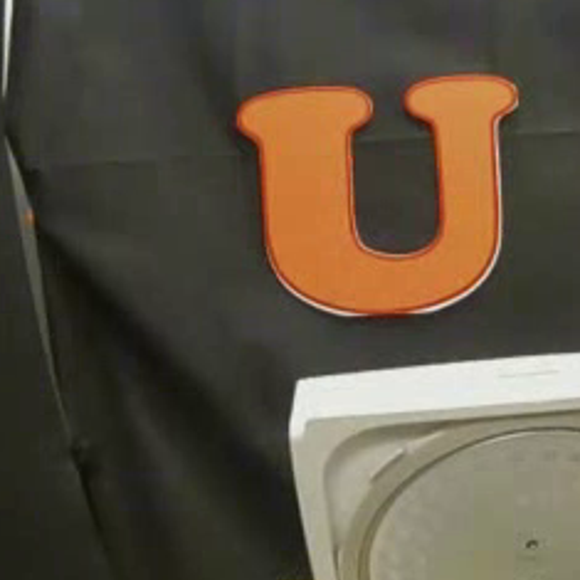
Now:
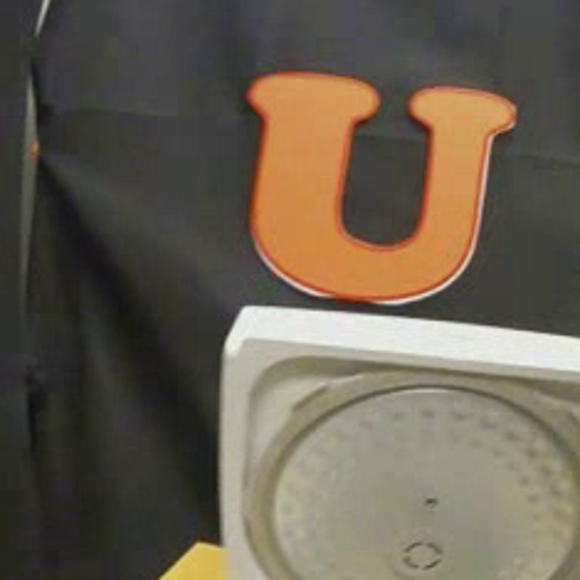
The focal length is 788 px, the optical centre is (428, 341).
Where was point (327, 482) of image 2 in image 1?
[420, 543]
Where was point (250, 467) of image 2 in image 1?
[338, 539]
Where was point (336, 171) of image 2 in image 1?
[344, 184]
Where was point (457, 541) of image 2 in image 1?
[564, 575]
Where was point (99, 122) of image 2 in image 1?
[90, 176]
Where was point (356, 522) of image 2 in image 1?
[457, 575]
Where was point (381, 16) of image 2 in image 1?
[356, 14]
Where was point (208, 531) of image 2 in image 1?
out of view
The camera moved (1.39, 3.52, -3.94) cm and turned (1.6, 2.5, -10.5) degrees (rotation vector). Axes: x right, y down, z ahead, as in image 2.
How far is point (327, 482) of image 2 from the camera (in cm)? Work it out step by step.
Match in image 1: (420, 543)
Lens distortion: too large to triangulate
Depth ≈ 43.3 cm
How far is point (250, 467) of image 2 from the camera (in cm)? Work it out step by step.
Match in image 1: (338, 539)
Lens distortion: too large to triangulate
Depth ≈ 42.6 cm
